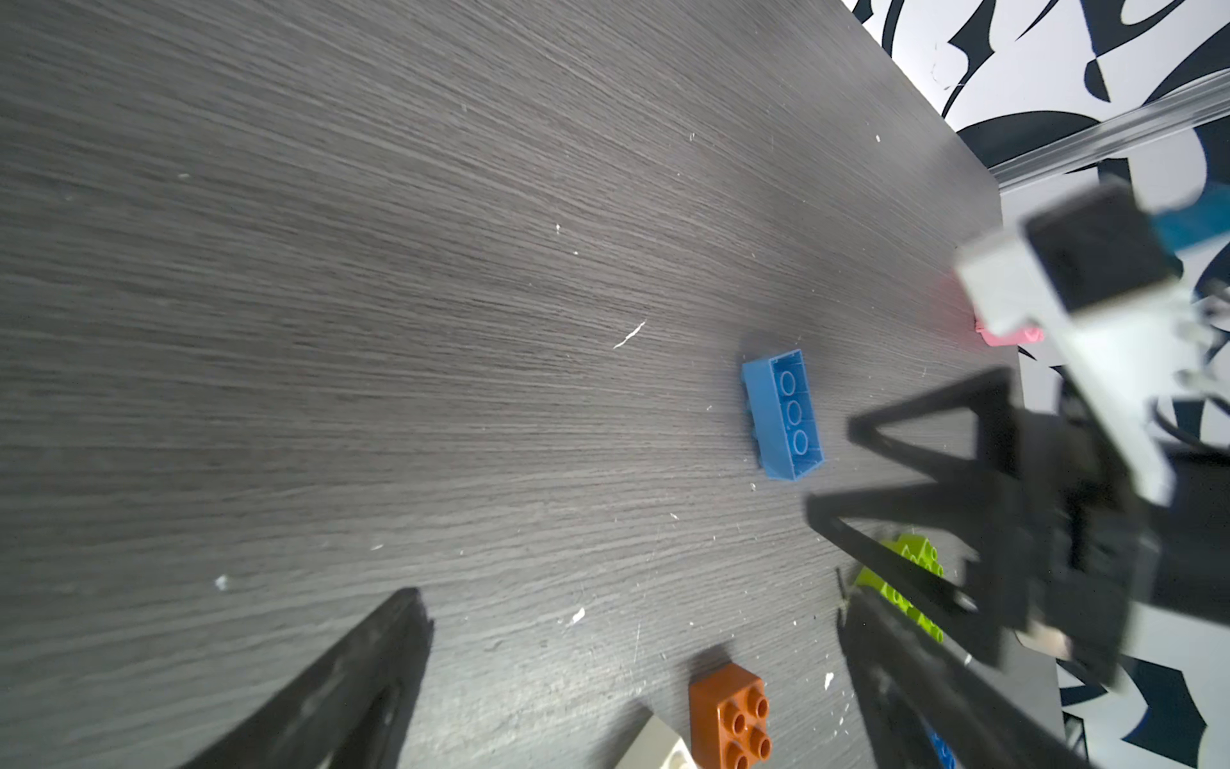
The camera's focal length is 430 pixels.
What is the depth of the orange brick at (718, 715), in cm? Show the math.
Real span ~ 3.7 cm
Edge pixels: (690, 717), (767, 714)
Span in pixels = sqrt((767 - 690)**2 + (717 - 714)**2) = 77 px
Distance from the camera = focal length * real span / span in pixels = 430 * 3.7 / 77 = 20.7 cm
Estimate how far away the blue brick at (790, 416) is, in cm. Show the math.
Real span ~ 3.3 cm
Edge pixels: (755, 424), (813, 411)
Span in pixels = sqrt((813 - 755)**2 + (424 - 411)**2) = 59 px
Distance from the camera = focal length * real span / span in pixels = 430 * 3.3 / 59 = 24.1 cm
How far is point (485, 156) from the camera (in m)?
0.174
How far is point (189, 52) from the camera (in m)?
0.125
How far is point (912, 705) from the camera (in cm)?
7.3
